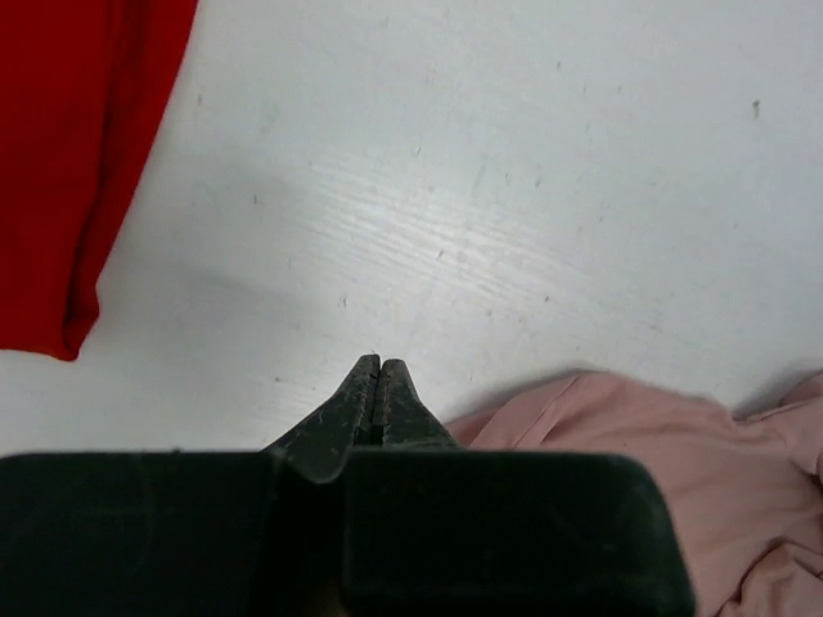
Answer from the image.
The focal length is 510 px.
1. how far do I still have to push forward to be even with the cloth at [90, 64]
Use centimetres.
I'd say 12 cm.
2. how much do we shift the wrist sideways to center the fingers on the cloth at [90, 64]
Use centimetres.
My estimate is 12 cm left.
